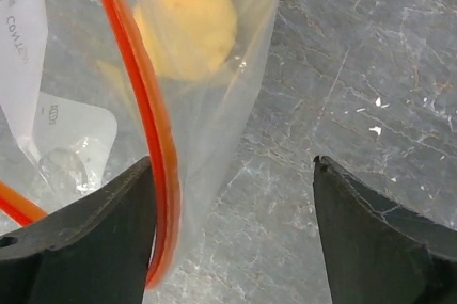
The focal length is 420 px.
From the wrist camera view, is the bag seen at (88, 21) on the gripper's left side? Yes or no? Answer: Yes
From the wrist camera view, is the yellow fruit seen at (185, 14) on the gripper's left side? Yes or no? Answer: Yes
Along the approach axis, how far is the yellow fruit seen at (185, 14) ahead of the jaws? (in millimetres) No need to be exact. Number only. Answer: 215
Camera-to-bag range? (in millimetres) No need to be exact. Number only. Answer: 371
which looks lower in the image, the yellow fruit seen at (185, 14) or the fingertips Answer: The fingertips
